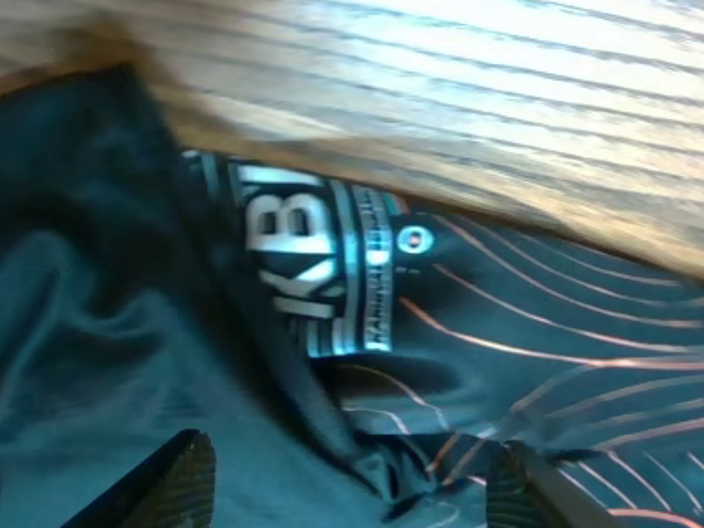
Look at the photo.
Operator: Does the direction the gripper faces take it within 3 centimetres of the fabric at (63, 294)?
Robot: No
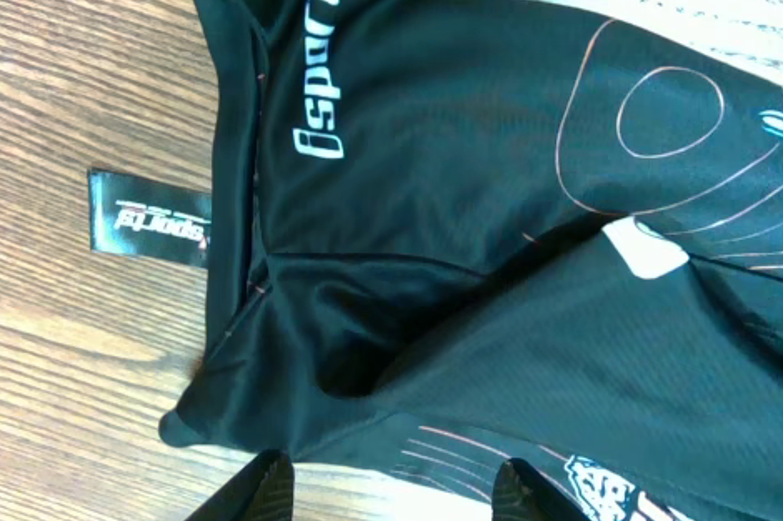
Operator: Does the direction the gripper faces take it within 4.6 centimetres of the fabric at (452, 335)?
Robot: Yes
